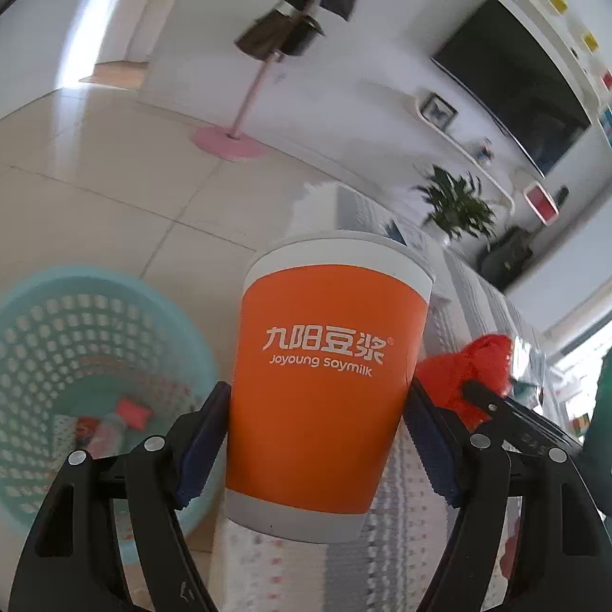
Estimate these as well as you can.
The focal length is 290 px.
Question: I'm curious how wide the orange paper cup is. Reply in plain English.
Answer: Somewhere near 6.2 centimetres.

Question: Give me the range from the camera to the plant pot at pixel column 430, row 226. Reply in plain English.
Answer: Estimated at 150.5 centimetres.

